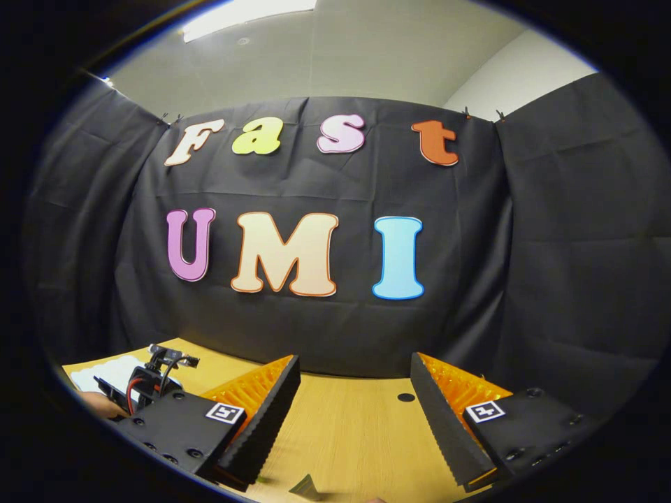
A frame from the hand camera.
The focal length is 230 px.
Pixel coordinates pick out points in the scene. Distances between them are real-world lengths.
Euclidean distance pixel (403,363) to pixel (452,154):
37.5 inches
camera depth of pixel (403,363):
26.9 inches
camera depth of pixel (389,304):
27.4 inches
